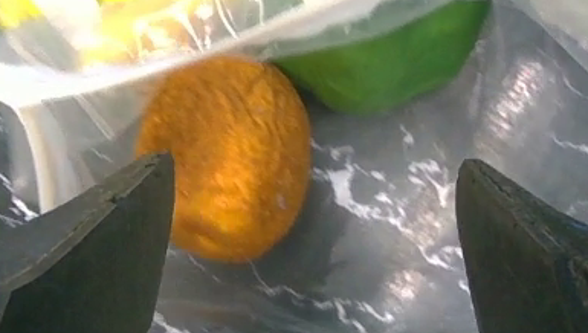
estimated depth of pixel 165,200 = 0.146 meters
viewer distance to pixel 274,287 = 0.250 meters
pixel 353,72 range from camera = 0.186 meters
